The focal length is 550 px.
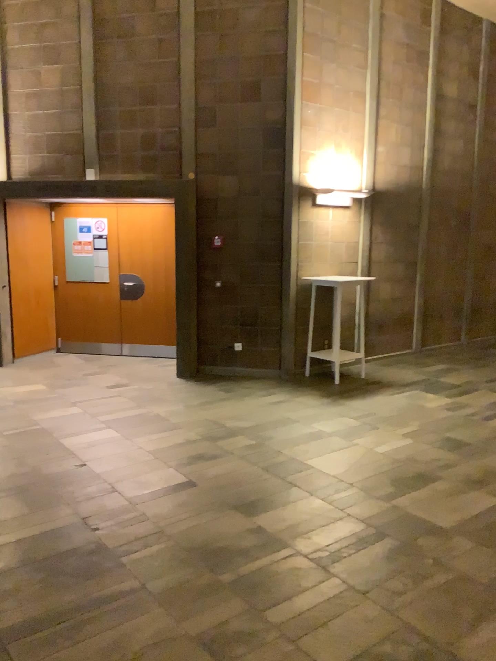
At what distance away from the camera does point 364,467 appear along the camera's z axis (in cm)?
378

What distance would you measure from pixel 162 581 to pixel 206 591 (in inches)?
8.5

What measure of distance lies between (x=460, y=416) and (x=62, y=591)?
367 centimetres

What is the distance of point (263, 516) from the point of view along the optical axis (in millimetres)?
3086

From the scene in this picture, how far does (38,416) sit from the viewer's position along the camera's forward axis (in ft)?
15.8

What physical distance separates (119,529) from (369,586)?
1.32 meters

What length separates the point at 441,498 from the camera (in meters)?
3.33

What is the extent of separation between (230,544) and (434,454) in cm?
191

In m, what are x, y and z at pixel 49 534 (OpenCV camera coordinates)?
(-1.03, 1.10, 2.85)

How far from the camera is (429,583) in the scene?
8.19 feet

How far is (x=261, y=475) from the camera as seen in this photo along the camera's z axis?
3643 millimetres

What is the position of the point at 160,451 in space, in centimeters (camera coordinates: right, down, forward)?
(-64, 94, 402)

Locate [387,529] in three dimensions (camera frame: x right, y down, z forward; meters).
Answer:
(0.76, 1.12, 2.96)

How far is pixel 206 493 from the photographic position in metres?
3.37

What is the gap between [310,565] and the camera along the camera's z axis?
262cm

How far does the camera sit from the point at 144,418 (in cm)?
477
